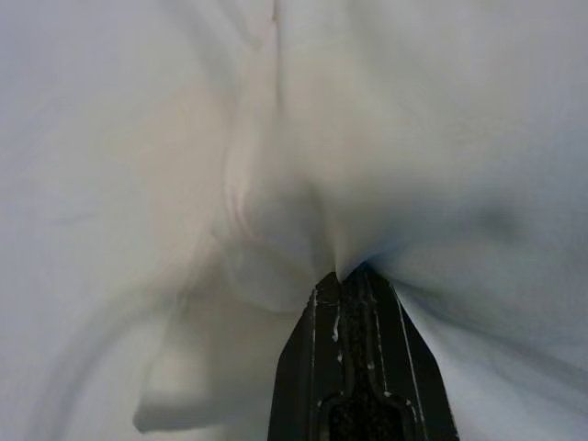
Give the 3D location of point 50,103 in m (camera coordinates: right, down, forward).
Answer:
(-0.130, -0.062, 0.196)

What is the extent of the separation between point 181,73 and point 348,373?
16.9cm

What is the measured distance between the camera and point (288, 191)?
98 mm

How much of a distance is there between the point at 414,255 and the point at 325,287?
0.85 inches

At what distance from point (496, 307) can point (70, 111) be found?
21.0 centimetres

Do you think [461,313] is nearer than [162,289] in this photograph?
Yes

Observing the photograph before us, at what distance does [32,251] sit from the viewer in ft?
0.573

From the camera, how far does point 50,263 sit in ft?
0.561

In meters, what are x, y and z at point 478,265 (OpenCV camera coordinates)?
(0.041, 0.010, 0.084)

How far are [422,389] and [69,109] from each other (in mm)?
209

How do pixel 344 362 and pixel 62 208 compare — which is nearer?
pixel 344 362

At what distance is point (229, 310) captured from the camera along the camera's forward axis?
0.120 metres

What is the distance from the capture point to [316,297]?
82 mm

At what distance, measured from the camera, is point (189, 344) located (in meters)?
0.120

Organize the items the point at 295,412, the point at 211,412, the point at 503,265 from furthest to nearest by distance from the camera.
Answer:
the point at 211,412
the point at 503,265
the point at 295,412

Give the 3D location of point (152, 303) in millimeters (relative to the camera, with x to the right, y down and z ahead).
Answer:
(-50, 29, 130)

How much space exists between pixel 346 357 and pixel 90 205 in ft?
0.511

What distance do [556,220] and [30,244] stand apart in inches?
8.11

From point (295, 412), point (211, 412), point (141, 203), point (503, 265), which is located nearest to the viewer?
point (295, 412)

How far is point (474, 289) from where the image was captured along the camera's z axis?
0.279 feet

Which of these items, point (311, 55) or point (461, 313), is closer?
point (461, 313)

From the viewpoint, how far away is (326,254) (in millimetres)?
91

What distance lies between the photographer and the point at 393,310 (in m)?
0.078
